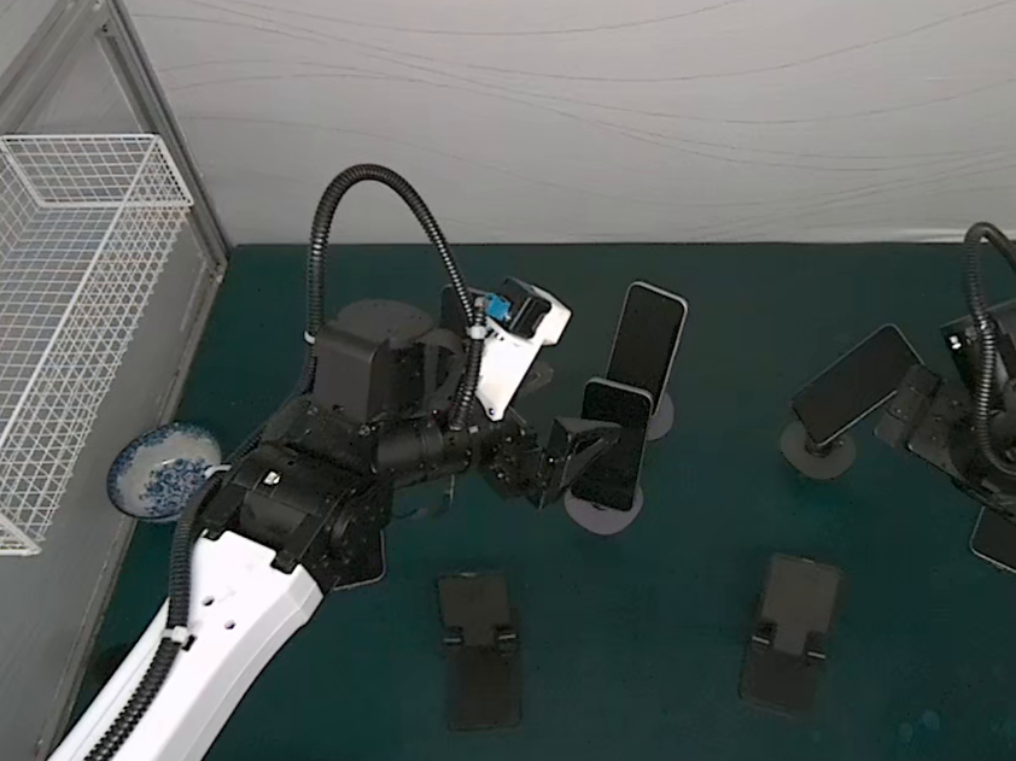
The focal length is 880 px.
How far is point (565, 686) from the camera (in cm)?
86.0
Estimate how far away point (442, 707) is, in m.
0.848
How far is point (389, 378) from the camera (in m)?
0.529
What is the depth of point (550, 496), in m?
0.646
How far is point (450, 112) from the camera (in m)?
1.093
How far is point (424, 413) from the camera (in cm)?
57.9
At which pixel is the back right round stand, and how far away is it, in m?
(828, 460), 1.031 m
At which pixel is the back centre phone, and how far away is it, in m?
(652, 323), 0.972 m
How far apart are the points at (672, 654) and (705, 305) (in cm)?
36.0
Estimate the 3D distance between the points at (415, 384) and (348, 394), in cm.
4.1
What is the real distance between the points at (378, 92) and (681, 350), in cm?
48.0
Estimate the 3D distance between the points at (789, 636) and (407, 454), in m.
0.441
